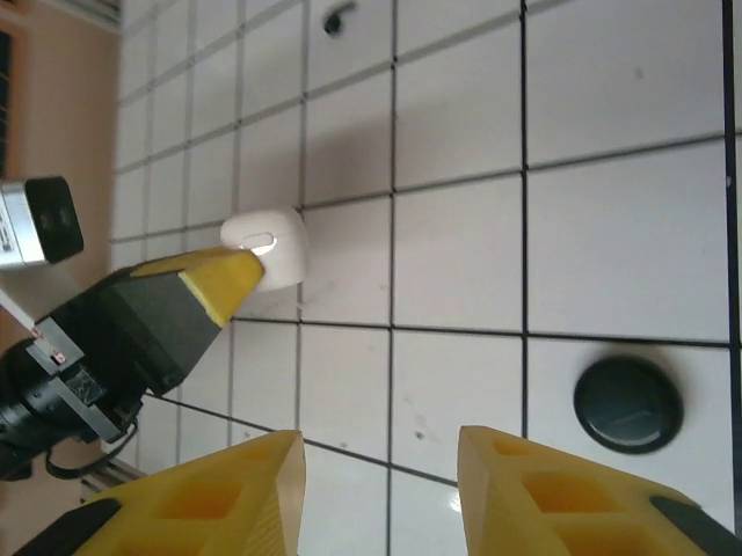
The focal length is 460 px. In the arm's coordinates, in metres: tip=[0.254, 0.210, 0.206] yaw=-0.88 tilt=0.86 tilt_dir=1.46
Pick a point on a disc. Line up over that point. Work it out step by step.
Disc: pixel (627, 402)
Spot straight below the gripper: (605, 377)
Offset right in the picture ~ 0.010 m
Offset up in the picture ~ -0.012 m
Picture right, in the arm's axes = (cos(yaw), sin(yaw)) = (cos(-0.88), sin(-0.88)) = (0.637, -0.771)
Picture up, in the arm's axes = (-sin(yaw), cos(yaw)) = (0.771, 0.637)
Move = offset right * picture right + offset up * picture up = 0.010 * (0.637, -0.771) + (-0.012) * (0.771, 0.637) = (-0.003, -0.015) m
Target = tip + move = (0.254, 0.210) + (-0.003, -0.015) = (0.251, 0.195) m
Distance to move = sqrt((-0.003)**2 + (-0.015)**2) = 0.015 m
Lined up before the move (within 0.02 m)? 0.015 < 0.02, so yes
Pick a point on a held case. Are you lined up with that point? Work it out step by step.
Held case: pixel (269, 243)
Spot straight below the gripper: (605, 377)
Offset right in the picture ~ -0.127 m
Offset up in the picture ~ 0.071 m
Picture right, in the arm's axes = (cos(yaw), sin(yaw)) = (cos(-0.88), sin(-0.88)) = (0.637, -0.771)
Picture up, in the arm's axes = (-sin(yaw), cos(yaw)) = (0.771, 0.637)
Move = offset right * picture right + offset up * picture up = -0.127 * (0.637, -0.771) + 0.071 * (0.771, 0.637) = (-0.026, 0.143) m
Target = tip + move = (0.254, 0.210) + (-0.026, 0.143) = (0.228, 0.353) m
Distance to move = sqrt((-0.026)**2 + 0.143**2) = 0.145 m
Lined up (within 0.02 m)? 0.145 >= 0.02, so no
